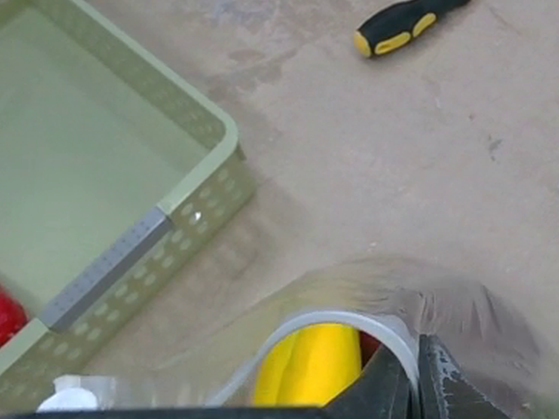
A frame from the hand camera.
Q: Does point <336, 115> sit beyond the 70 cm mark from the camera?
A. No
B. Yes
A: A. No
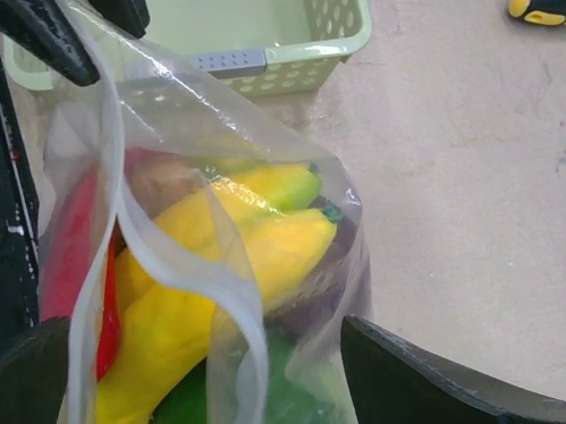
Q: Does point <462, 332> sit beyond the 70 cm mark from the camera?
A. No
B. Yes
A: A. No
